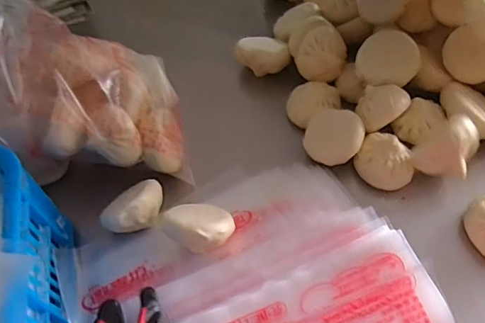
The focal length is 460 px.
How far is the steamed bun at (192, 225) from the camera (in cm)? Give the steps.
Edge pixels: (160, 228), (235, 228)
Actual span: about 8.3 cm
Apparent span = 235 - 160 = 75 px
Depth = focal length * actual span / apparent span = 460 * 8.3 / 75 = 50.9 cm
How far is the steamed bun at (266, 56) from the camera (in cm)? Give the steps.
Edge pixels: (235, 56), (290, 56)
Actual span: about 8.2 cm
Apparent span = 290 - 235 = 55 px
Depth = focal length * actual span / apparent span = 460 * 8.2 / 55 = 68.6 cm
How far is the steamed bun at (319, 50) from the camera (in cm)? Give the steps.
Edge pixels: (323, 25), (323, 82)
Actual span: about 8.0 cm
Apparent span = 82 - 25 = 57 px
Depth = focal length * actual span / apparent span = 460 * 8.0 / 57 = 64.6 cm
